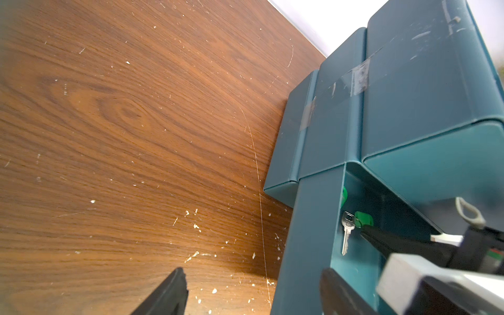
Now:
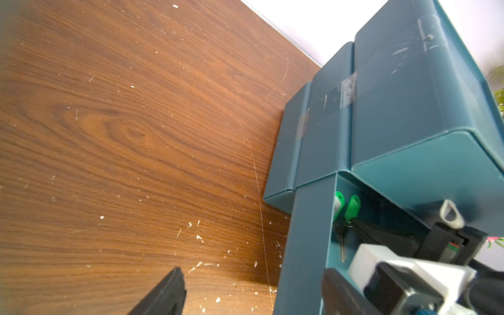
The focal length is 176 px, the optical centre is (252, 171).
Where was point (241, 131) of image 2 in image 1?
[242, 118]
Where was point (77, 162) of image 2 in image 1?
[66, 141]
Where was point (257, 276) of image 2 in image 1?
[255, 268]
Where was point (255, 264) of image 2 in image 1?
[253, 255]
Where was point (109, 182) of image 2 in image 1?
[101, 164]
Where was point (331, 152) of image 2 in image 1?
[339, 142]
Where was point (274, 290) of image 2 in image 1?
[271, 283]
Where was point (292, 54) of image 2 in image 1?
[298, 41]
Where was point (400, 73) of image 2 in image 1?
[420, 59]
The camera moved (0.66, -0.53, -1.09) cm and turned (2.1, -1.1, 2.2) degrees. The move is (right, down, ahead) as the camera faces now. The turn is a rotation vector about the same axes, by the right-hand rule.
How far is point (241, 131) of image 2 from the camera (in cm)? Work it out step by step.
In image 1: (242, 118)
Lens distortion: small
Without the rotation = (242, 118) rotated by (-2.1, 1.1, -2.2) degrees = (244, 125)
Shift in y = 125 - 131 = -6 px, too small to triangulate
Depth by eye ≈ 30.5 cm
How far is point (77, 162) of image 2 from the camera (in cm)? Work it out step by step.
In image 1: (66, 141)
Lens distortion: small
Without the rotation = (66, 141) rotated by (-2.1, 1.1, -2.2) degrees = (73, 155)
Shift in y = 155 - 162 = -7 px, too small to triangulate
Depth by eye ≈ 18.9 cm
